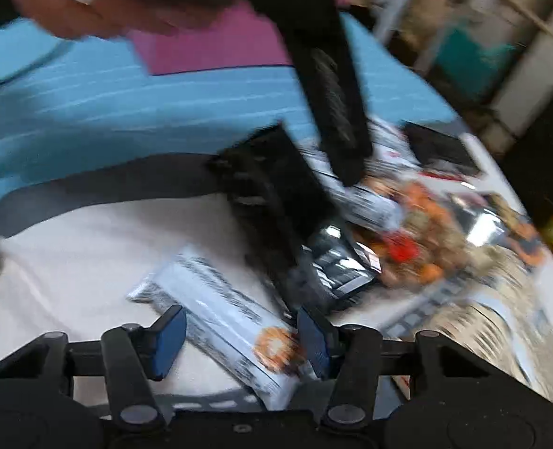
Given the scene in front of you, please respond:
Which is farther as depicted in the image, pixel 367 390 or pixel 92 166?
pixel 92 166

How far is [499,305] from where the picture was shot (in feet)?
0.606

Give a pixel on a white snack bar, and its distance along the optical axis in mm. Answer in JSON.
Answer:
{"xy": [219, 313], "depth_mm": 159}

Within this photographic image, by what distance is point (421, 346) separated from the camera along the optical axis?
8.5 centimetres

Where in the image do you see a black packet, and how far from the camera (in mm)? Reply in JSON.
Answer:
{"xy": [285, 208], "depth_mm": 197}

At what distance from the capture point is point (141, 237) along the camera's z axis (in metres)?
0.195

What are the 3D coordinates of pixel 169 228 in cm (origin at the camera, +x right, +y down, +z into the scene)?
(-6.4, 0.3, 20.5)

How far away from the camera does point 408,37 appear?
1.360 metres

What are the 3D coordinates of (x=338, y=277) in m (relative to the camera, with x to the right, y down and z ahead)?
(0.033, 0.028, 0.183)

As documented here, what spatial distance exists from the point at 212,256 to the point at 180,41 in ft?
0.644

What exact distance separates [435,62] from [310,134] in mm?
1278

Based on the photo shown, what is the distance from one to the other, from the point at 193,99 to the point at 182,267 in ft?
0.580

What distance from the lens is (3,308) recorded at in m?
0.138

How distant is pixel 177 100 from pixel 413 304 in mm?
245

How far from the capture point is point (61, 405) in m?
0.050

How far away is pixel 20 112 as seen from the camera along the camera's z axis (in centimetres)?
22.2

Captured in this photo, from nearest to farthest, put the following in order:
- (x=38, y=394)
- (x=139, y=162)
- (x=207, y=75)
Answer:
(x=38, y=394)
(x=139, y=162)
(x=207, y=75)

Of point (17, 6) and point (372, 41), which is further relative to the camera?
point (372, 41)

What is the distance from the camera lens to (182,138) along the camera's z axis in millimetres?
254
